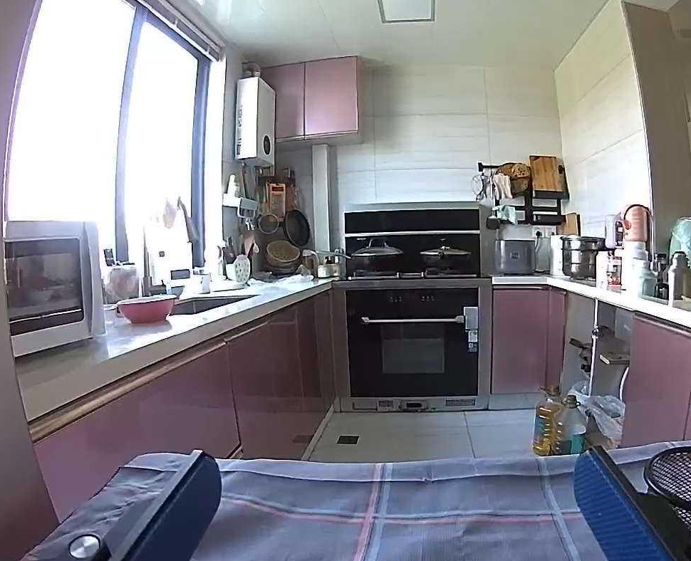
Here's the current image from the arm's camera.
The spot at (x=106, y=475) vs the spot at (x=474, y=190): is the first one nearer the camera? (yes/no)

yes

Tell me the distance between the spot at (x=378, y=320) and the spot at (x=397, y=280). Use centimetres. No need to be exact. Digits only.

25

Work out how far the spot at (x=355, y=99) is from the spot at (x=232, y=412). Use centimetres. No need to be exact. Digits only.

221

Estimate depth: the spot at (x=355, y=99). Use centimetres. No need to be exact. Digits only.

269

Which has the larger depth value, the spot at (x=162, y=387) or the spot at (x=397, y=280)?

spot at (x=397, y=280)

